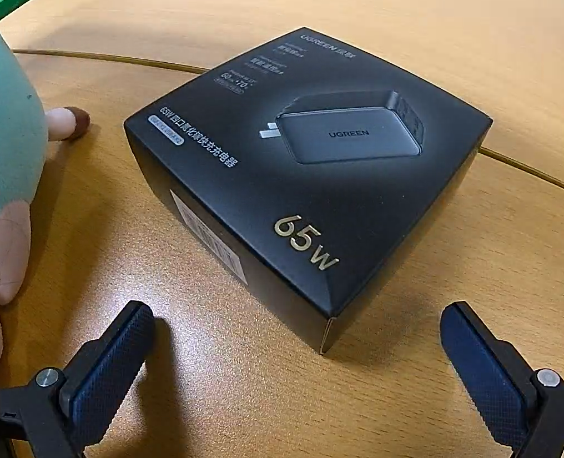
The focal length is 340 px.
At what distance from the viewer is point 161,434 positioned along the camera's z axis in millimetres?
97

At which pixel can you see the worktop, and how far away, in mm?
[414, 404], 100 mm

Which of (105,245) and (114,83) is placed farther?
(114,83)

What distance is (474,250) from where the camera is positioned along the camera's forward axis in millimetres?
129

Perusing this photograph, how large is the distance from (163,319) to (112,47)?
224 millimetres

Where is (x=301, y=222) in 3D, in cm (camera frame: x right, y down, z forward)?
(0.5, -0.2, 8.7)

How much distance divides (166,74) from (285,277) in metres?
0.176

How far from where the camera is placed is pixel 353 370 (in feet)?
0.357

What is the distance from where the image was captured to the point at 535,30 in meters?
0.258

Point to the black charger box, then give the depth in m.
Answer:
(308,166), 0.097 m

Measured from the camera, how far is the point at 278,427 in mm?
99

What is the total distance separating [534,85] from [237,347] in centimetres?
26.9

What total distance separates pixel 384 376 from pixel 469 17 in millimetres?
329

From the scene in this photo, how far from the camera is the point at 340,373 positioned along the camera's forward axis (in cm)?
10.8

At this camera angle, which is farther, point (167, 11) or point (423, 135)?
point (167, 11)

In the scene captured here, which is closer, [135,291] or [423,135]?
[423,135]

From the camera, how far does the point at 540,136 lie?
0.161 m

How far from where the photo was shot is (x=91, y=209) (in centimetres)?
14.5

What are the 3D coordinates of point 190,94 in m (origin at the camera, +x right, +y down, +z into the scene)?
(-0.034, -0.049, 0.116)
